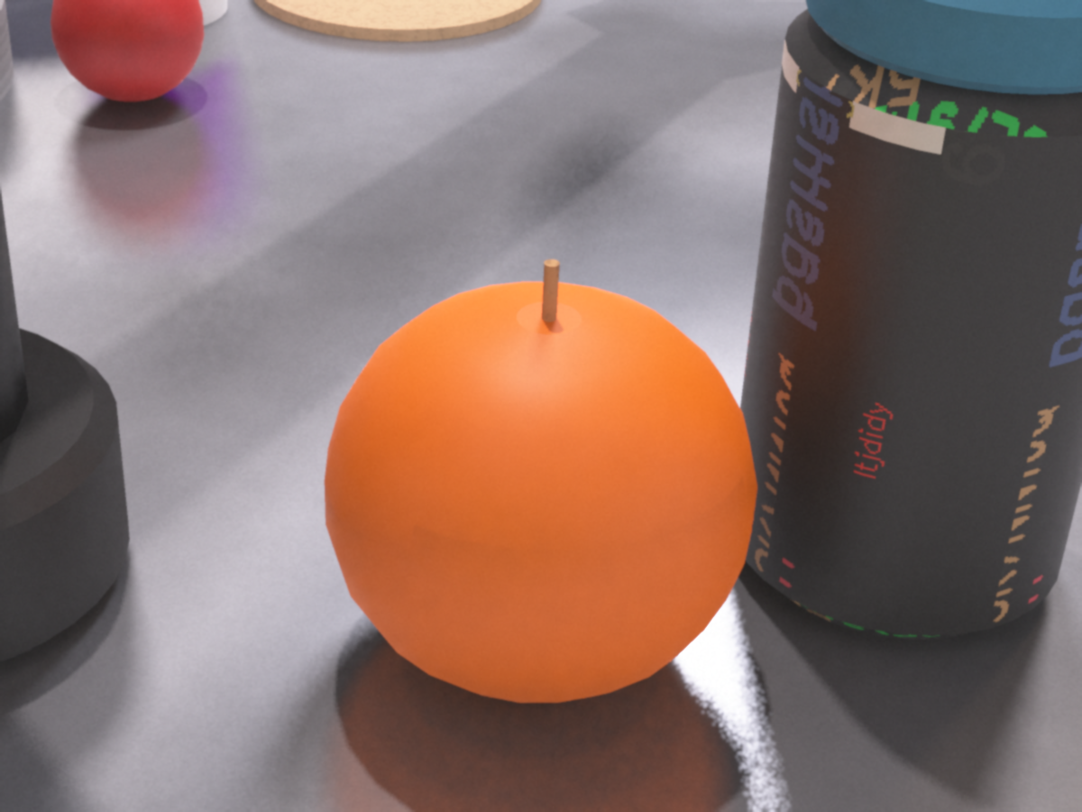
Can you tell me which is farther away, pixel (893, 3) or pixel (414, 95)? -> It would be pixel (414, 95).
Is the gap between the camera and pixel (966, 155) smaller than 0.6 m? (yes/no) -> Yes
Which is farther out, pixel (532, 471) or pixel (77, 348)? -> Pixel (77, 348) is further.
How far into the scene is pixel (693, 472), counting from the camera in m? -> It's roughly 0.29 m from the lens.
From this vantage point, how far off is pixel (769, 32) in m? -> 0.60 m from the camera.
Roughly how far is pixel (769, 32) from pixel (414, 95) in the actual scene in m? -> The distance is about 0.13 m.
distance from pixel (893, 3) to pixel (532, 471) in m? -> ~0.09 m
